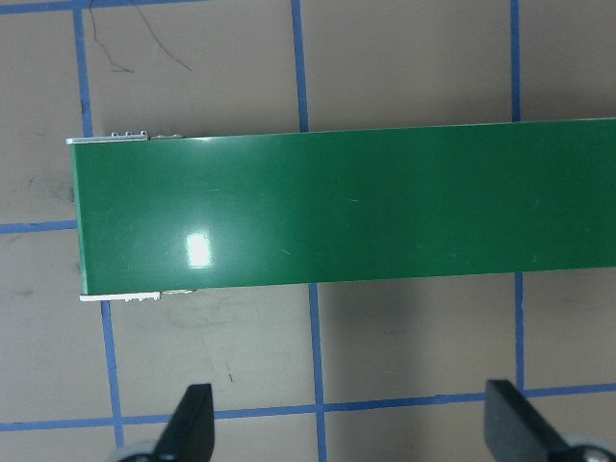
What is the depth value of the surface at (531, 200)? 18 in.
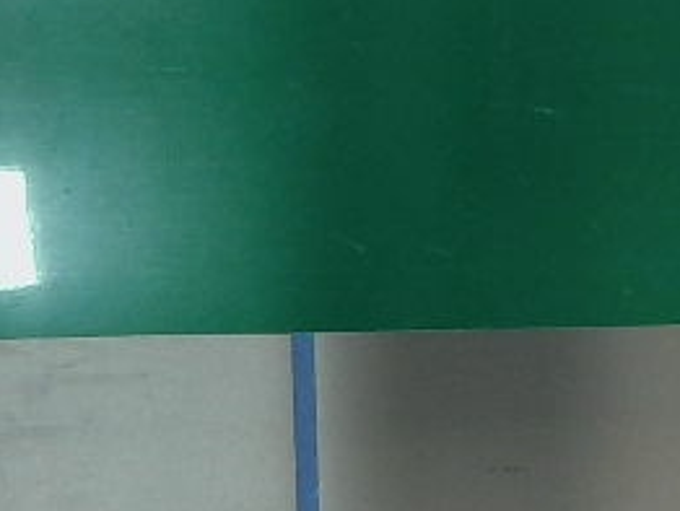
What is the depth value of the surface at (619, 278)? 18 in.
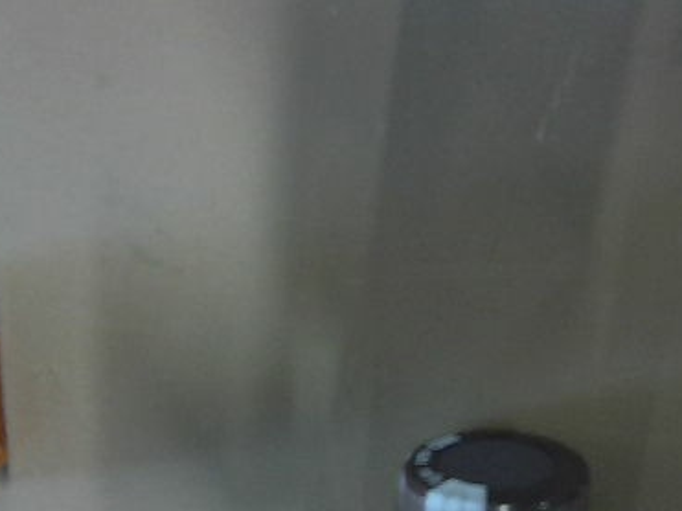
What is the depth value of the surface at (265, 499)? 6 in.
